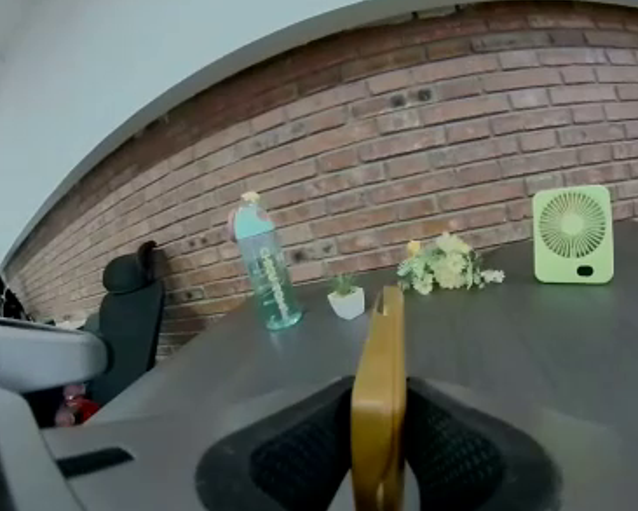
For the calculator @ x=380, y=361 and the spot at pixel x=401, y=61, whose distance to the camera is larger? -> The farther one is the spot at pixel x=401, y=61.
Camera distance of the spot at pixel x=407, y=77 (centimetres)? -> 59.3 cm or so.
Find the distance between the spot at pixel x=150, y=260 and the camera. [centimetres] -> 97.1 cm or so.
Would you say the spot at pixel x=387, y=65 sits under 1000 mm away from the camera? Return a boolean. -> True
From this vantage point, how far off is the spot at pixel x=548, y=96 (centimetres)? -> The depth is 46.4 cm.
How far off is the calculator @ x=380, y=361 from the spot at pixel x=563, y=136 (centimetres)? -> Straight line: 81.0 cm.
